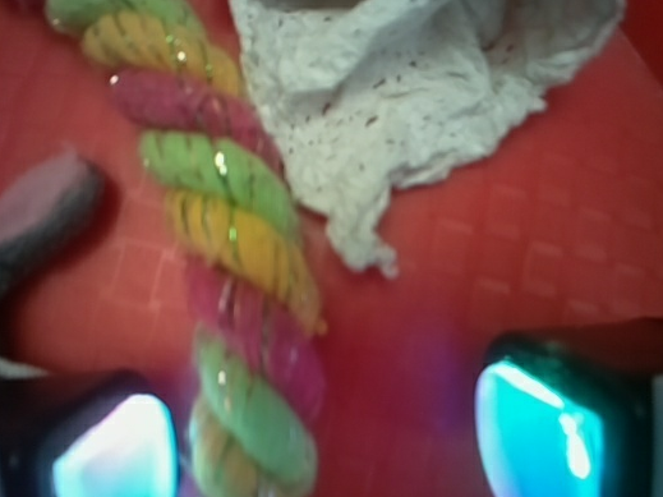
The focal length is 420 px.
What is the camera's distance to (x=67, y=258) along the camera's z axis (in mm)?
66

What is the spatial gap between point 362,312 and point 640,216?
54 millimetres

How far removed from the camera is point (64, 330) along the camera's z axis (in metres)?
0.07

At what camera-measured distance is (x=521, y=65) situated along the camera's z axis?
67 mm

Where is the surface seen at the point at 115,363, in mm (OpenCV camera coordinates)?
(-34, 18, 65)

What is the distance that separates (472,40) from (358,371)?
56 millimetres

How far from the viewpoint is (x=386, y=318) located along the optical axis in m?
0.07

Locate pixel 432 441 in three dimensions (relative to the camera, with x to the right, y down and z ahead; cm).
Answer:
(1.6, 3.1, 6.7)

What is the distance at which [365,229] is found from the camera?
62 millimetres

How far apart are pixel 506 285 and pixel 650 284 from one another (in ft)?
0.09

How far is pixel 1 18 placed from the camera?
69 mm

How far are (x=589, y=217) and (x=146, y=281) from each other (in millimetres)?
76

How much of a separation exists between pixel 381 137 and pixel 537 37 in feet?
0.10

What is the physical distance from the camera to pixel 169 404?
0.06 metres

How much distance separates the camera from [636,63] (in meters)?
0.08

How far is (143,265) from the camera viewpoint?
6.7cm

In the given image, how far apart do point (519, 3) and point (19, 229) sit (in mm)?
85

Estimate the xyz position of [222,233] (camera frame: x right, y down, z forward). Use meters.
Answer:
(-0.014, -0.002, 0.054)
